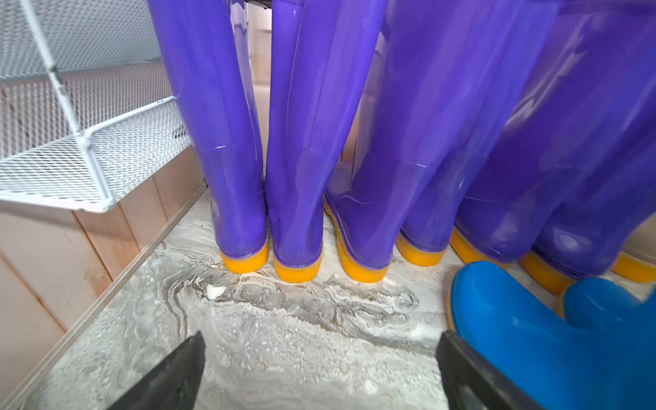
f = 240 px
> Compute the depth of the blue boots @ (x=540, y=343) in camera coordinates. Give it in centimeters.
~20.2 cm
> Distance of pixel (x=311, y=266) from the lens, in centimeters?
~26.0 cm
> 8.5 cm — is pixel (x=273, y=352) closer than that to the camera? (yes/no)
no
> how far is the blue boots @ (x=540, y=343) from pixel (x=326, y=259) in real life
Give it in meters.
~0.208 m
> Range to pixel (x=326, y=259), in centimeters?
~30.2 cm
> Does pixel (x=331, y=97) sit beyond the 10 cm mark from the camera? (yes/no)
yes
